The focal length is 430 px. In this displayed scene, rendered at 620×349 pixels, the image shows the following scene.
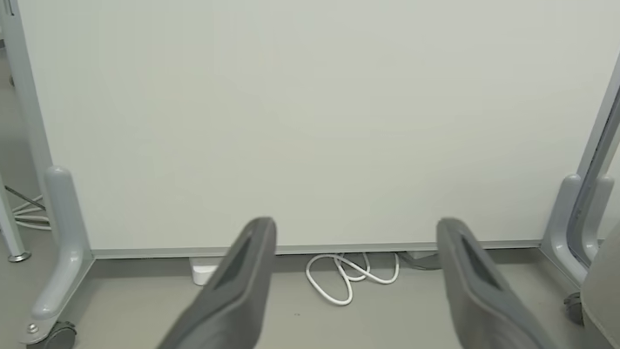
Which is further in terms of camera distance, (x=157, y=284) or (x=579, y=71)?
(x=157, y=284)

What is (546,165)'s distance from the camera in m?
0.785

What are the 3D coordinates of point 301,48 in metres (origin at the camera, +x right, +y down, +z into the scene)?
(-0.010, -0.194, 0.672)

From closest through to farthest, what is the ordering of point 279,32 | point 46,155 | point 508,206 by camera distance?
point 279,32, point 46,155, point 508,206

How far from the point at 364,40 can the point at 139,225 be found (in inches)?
19.95

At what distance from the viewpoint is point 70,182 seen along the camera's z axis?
2.461 feet

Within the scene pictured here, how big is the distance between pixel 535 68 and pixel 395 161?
0.292 metres

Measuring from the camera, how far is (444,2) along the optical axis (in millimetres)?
648

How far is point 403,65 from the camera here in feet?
2.260

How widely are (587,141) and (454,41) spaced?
1.155 feet

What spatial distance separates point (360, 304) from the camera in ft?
2.600

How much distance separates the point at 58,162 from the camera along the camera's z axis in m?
0.737

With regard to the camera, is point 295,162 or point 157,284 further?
point 157,284

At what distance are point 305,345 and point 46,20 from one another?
2.029 ft

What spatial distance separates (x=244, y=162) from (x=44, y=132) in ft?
0.999

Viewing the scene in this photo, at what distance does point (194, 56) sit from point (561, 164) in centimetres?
69.4

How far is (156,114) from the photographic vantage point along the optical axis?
70.9 cm

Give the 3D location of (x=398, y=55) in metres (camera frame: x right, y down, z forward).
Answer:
(0.143, -0.192, 0.681)

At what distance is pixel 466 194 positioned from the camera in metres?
0.803

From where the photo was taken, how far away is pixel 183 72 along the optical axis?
26.87 inches

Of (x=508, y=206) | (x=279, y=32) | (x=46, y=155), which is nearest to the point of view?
(x=279, y=32)

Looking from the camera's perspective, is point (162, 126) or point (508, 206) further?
point (508, 206)

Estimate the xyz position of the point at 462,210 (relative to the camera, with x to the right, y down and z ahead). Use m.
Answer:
(0.306, 0.071, 0.816)
